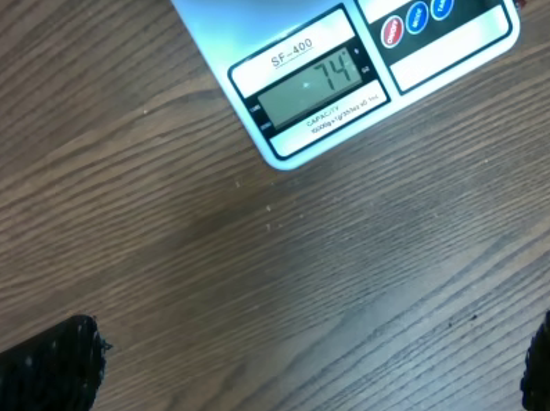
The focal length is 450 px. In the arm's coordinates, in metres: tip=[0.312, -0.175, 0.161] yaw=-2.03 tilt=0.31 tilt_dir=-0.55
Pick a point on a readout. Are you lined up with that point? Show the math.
Readout: at (315, 83)
Where the gripper would land: (314, 199)
Offset right in the image ≈ 0.000 m
Offset up in the image ≈ 0.065 m
Image right, in the arm's axes = (cos(yaw), sin(yaw)) = (cos(-2.03), sin(-2.03)) = (-0.443, -0.896)
Image up, in the arm's axes = (-sin(yaw), cos(yaw)) = (0.896, -0.443)
Move = offset right · image right + offset up · image up = 0.000 · (-0.443, -0.896) + 0.065 · (0.896, -0.443) = (0.058, -0.029) m
Target = tip + move = (0.312, -0.175) + (0.058, -0.029) = (0.370, -0.204) m
Distance to move = √(0.058² + (-0.029)²) = 0.065 m
Lined up (within 0.02 m)? 0.065 ≥ 0.02, so no
